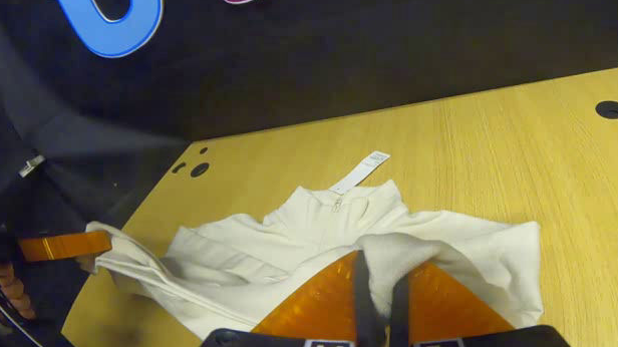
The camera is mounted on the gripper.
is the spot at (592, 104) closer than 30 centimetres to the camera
no
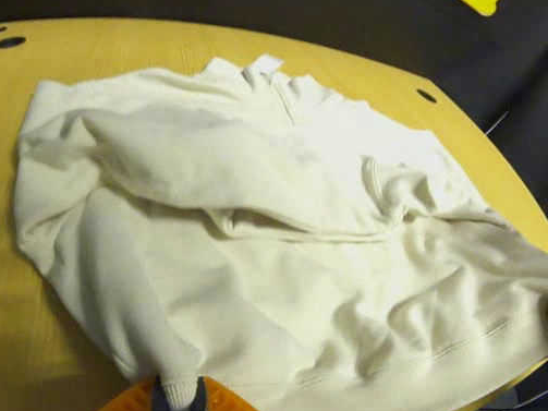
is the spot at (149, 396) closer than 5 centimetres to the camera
no
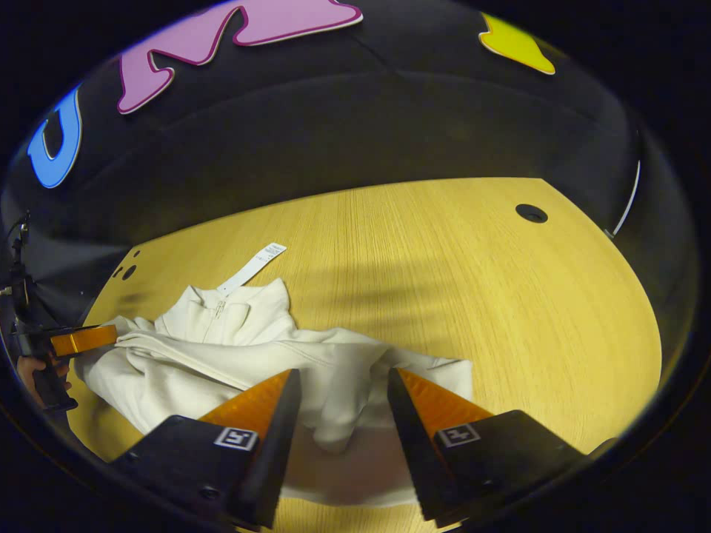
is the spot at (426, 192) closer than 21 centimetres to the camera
no
